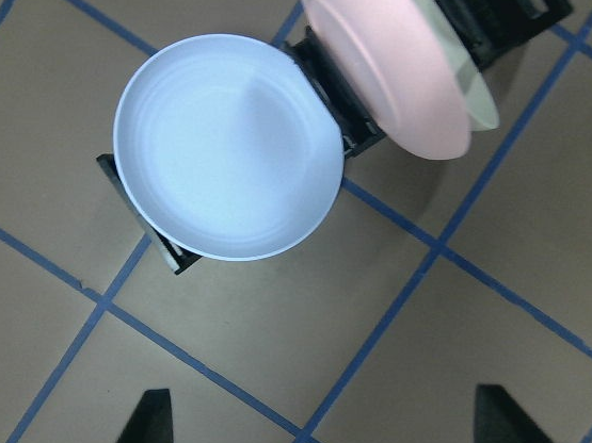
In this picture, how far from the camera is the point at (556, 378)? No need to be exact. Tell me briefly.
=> It's 51cm away.
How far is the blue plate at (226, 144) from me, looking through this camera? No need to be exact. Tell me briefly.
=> Maybe 45cm.
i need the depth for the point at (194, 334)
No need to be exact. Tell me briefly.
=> The point at (194, 334) sits about 50cm away.
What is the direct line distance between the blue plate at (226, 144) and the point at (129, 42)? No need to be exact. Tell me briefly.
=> It comes to 14cm.
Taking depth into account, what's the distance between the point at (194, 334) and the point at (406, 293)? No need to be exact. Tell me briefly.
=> About 22cm.
